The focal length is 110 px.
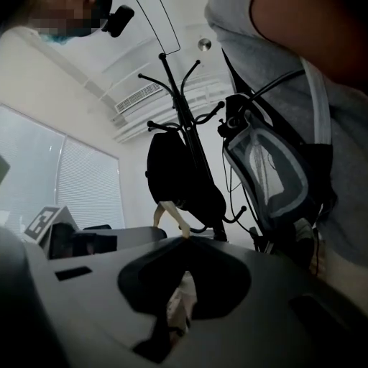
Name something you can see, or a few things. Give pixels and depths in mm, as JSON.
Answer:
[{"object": "rack", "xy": [187, 115], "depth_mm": 334}]

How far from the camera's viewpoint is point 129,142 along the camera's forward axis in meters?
2.375

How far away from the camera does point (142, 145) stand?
7.589 ft

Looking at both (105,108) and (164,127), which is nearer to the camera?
(164,127)

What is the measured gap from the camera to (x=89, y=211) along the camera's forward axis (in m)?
1.220

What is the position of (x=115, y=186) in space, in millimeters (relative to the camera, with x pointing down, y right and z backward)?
(48, -1237, -1775)

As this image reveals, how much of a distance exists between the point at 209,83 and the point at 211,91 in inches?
7.57

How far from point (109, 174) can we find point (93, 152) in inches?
18.73

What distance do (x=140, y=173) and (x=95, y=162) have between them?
88.4 centimetres

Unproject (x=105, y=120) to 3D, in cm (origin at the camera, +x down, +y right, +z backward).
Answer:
(-130.6, -163.2, -179.4)

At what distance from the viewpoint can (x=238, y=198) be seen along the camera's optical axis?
1.533 m

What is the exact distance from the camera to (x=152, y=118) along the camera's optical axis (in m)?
1.809

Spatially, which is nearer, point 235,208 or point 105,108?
point 235,208

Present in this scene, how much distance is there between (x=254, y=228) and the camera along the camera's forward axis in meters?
1.112

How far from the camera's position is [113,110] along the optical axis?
6.586 ft

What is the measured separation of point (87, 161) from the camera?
4.424 feet

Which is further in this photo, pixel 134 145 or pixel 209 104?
pixel 134 145

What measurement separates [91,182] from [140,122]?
134.9 centimetres
